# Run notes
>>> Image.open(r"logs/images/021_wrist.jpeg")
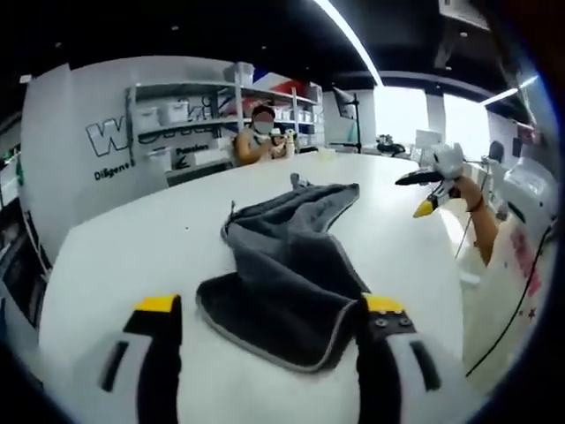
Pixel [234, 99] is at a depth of 269.6 cm.
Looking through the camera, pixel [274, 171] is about 103.6 cm away.
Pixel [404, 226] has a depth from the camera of 37.8 cm.
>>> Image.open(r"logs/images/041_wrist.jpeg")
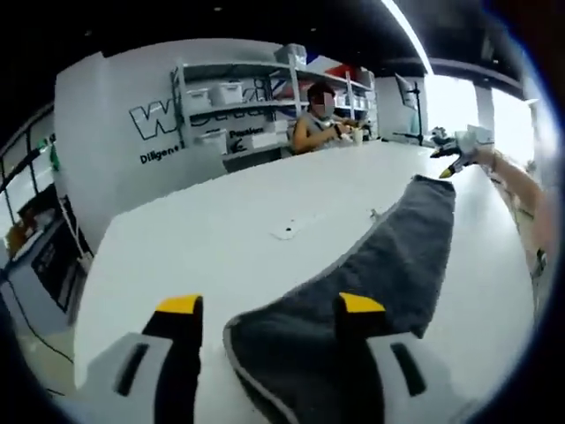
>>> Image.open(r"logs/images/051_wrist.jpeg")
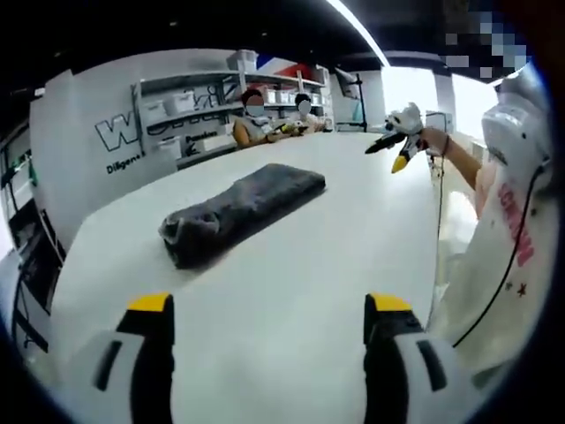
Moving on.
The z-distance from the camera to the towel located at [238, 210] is 30.1 cm.
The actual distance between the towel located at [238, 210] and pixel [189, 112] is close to 231.2 cm.
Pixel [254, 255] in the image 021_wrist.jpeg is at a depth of 23.5 cm.
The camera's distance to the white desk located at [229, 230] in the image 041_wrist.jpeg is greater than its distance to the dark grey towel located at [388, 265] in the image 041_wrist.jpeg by 16.9 cm.
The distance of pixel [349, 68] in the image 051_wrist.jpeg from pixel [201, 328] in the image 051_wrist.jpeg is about 735.2 cm.
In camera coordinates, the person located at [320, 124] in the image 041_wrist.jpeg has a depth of 161.5 cm.
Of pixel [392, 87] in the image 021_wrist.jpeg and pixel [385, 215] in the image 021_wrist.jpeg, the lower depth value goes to pixel [385, 215] in the image 021_wrist.jpeg.
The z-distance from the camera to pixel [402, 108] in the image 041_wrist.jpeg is 402.3 cm.
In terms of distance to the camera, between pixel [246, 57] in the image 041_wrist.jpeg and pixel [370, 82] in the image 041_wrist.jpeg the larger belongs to pixel [370, 82] in the image 041_wrist.jpeg.
